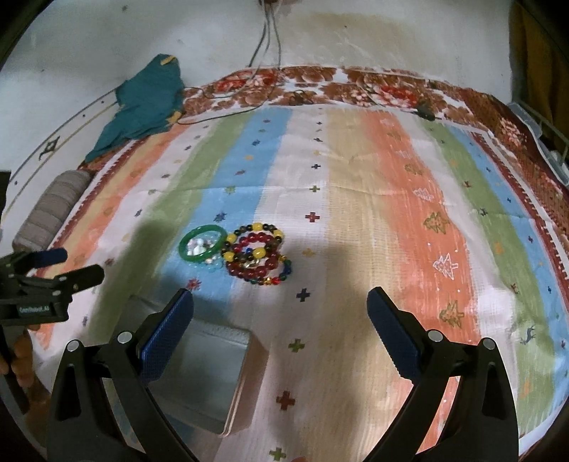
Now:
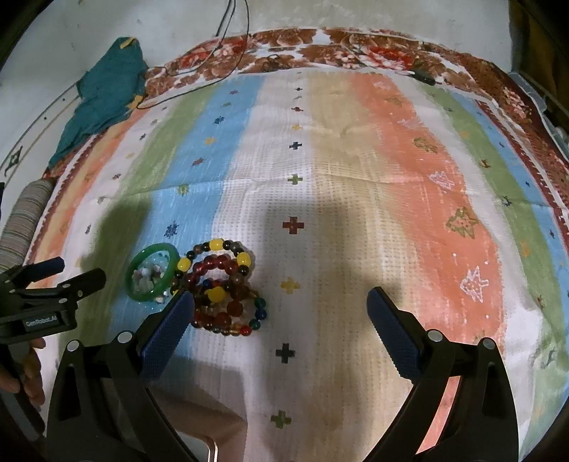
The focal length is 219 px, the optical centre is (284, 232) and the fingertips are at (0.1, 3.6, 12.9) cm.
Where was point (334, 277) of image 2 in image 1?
[339, 250]
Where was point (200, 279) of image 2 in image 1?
[243, 248]
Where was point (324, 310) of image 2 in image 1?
[332, 269]
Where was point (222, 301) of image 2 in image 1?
[262, 258]
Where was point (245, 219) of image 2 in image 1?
[279, 211]
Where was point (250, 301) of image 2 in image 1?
[280, 261]
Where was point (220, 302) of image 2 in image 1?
[261, 259]
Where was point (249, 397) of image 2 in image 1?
[273, 328]
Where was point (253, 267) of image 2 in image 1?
[283, 242]
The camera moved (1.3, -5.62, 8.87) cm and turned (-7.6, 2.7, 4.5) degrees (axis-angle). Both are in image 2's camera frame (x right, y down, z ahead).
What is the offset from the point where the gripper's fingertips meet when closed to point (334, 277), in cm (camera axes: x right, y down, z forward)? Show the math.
Match in image 1: (339, 250)
Lens distortion: small
Without the rotation = (339, 250) rotated by (7.6, -2.7, -4.5) degrees = (328, 217)
Parallax in y = 217 − 277 = -60 px
Pixels from centre = 217 − 232 = -15 px
Depth = (focal length × move down − pixels from centre × move ahead) / parallax = (219 × (-5.62) − (-15) × 8.87) / (-60) = (-1230.78 − (-133.05)) / (-60) = -1097.73 / (-60) = 18.3 cm
Right of the camera ≈ 4.4 cm
Down from the camera ≈ 3.9 cm
Offset = (right, down, depth) − fingertips = (4.4, 3.9, 18.3) − (0.1, 3.6, 12.9) = (4.3, 0.3, 5.4) cm
Between the fingers? no
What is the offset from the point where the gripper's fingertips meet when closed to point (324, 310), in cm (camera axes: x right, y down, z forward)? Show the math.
Match in image 1: (332, 269)
Lens distortion: small
Without the rotation = (332, 269) rotated by (7.6, -2.7, -4.5) degrees = (322, 236)
Parallax in y = 236 − 310 = -74 px
Pixels from centre = 236 − 232 = 4 px
Depth = (focal length × move down − pixels from centre × move ahead) / parallax = (219 × (-5.62) − 4 × 8.87) / (-74) = (-1230.78 − 35.48) / (-74) = -1266.26 / (-74) = 17.1 cm
Right of the camera ≈ 3.4 cm
Down from the camera ≈ 6.5 cm
Offset = (right, down, depth) − fingertips = (3.4, 6.5, 17.1) − (0.1, 3.6, 12.9) = (3.3, 2.9, 4.2) cm
Between the fingers? no
